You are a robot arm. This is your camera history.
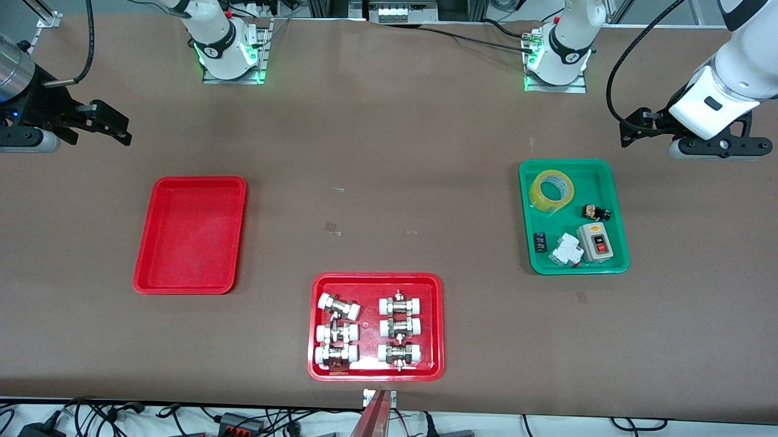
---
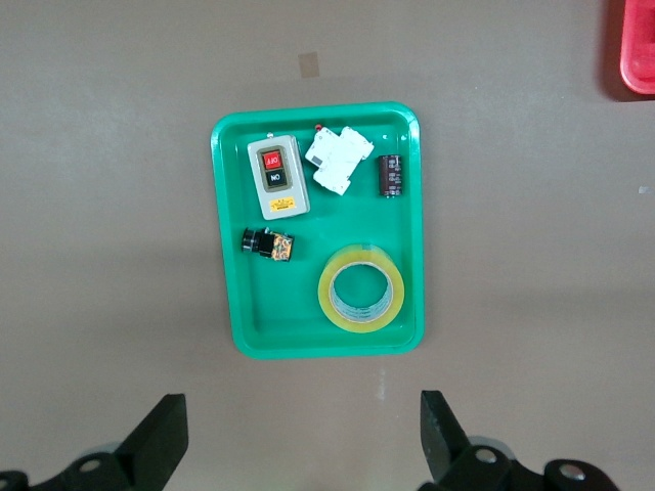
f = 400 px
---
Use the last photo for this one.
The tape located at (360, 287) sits 55.7 centimetres from the camera.
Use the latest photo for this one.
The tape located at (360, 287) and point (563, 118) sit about 34.2 centimetres from each other.
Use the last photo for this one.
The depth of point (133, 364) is 59.4 centimetres.
